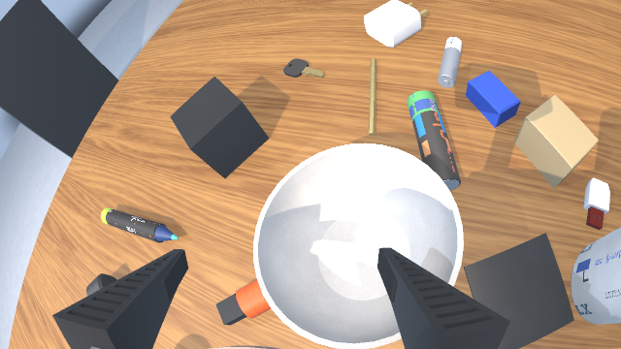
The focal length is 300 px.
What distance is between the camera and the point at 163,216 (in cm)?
24.3

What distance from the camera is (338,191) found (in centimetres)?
18.7

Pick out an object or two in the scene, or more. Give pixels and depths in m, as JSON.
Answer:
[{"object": "tile", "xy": [522, 291], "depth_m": 0.137}, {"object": "battery", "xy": [433, 138], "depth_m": 0.178}, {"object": "marker", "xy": [138, 225], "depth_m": 0.226}, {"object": "block", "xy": [218, 127], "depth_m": 0.203}, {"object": "bowl", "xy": [344, 237], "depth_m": 0.185}, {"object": "plug", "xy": [243, 304], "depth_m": 0.169}]

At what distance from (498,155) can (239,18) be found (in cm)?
34.4

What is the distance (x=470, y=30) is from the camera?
0.772 feet

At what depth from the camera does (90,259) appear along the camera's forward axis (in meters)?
0.25

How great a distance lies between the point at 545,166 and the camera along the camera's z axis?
0.507ft

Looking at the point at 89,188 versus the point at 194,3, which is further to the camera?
the point at 194,3

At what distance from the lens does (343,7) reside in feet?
0.99

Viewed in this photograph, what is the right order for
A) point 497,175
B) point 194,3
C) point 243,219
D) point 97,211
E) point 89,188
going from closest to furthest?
point 497,175 < point 243,219 < point 97,211 < point 89,188 < point 194,3

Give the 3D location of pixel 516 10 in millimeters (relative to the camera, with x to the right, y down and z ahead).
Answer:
(215, -172, 231)

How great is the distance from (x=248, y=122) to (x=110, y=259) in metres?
0.19

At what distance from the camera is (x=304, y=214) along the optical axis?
185mm

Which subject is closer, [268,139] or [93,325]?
[93,325]

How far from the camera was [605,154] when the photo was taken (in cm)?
14.8

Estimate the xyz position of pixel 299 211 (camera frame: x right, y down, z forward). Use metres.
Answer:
(-0.007, 0.023, 0.182)

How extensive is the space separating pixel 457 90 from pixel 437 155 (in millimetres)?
77

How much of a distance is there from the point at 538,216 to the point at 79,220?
1.449ft
